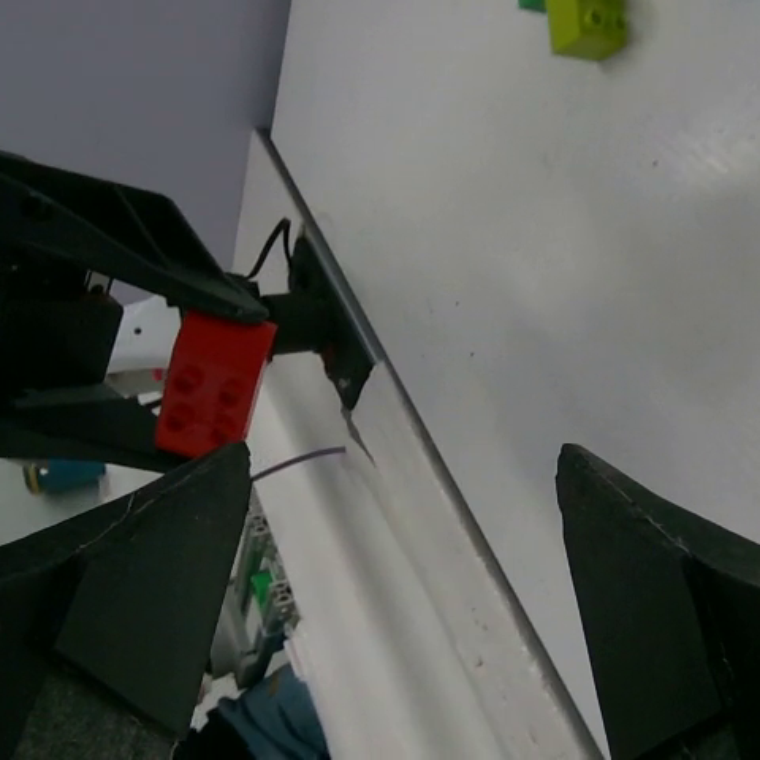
Which direction, right or left, would a robot push the red lego seen at [219, 357] to get it to the yellow-green lego seen at [586, 27]?

Right

quick one: in the image, would the yellow-green lego seen at [586, 27] go down or up to get to the red lego seen at [219, 357]?

Down

